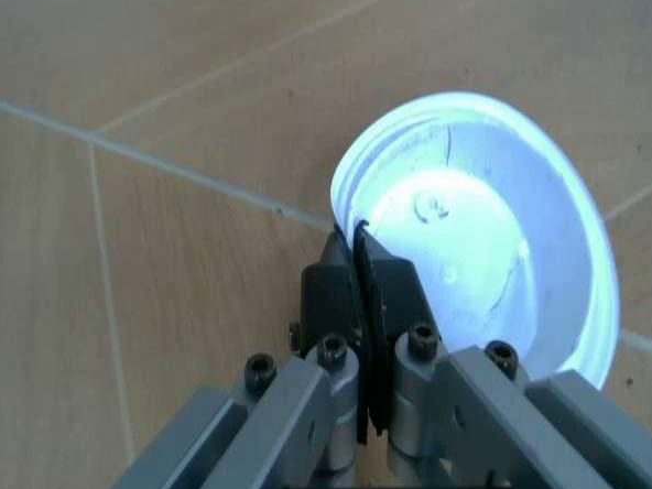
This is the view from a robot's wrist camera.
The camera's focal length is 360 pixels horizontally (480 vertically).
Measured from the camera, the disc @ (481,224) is 14.6 centimeters away.
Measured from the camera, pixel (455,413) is 7.7 centimeters away.
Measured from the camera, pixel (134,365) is 13.5 centimeters away.
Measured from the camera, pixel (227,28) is 20.3 centimeters away.
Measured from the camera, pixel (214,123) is 17.7 centimeters away.
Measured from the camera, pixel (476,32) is 19.2 centimeters away.
